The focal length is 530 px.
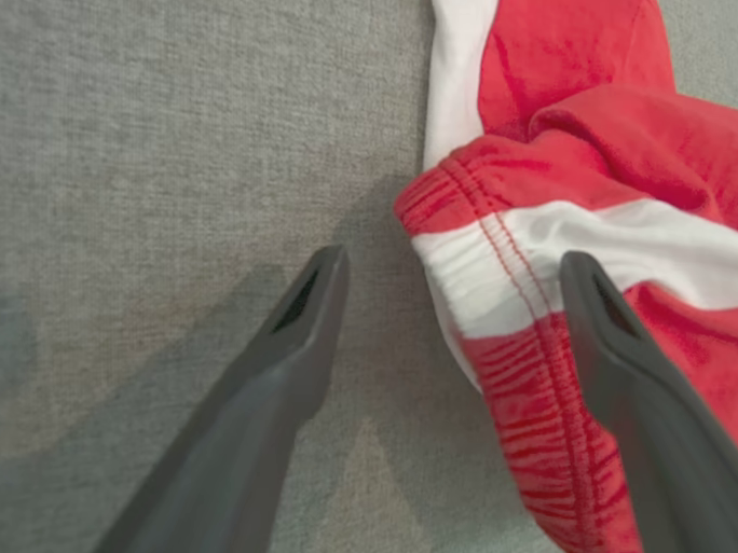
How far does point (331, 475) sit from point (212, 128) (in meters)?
0.087

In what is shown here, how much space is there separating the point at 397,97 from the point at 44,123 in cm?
8.0

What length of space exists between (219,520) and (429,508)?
106 mm

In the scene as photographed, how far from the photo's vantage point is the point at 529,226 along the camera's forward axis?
104mm

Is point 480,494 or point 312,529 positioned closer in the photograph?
point 312,529

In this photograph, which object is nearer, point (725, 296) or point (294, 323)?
point (294, 323)

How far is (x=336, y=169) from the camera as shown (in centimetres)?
12.9

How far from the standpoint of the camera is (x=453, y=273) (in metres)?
0.105

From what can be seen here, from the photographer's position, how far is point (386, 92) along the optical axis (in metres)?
0.137

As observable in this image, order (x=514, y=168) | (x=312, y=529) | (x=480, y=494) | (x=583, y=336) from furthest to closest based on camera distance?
(x=480, y=494) > (x=312, y=529) > (x=514, y=168) > (x=583, y=336)

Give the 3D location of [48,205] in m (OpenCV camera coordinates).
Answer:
(-0.057, -0.013, 0.099)

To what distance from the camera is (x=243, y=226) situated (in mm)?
118

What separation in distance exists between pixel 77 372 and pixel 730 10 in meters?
0.390

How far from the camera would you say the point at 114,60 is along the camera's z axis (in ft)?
0.337

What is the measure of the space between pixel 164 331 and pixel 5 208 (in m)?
0.035

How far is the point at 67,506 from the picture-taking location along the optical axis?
10.5 centimetres

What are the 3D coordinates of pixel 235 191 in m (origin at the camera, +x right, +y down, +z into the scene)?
(-0.028, -0.018, 0.117)

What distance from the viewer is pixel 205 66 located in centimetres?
11.1

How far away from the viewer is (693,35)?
25.6 cm

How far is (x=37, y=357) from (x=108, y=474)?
27 millimetres

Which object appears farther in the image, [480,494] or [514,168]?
[480,494]

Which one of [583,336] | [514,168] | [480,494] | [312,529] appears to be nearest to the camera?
[583,336]

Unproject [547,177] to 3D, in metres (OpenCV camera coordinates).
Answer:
(0.039, -0.021, 0.110)
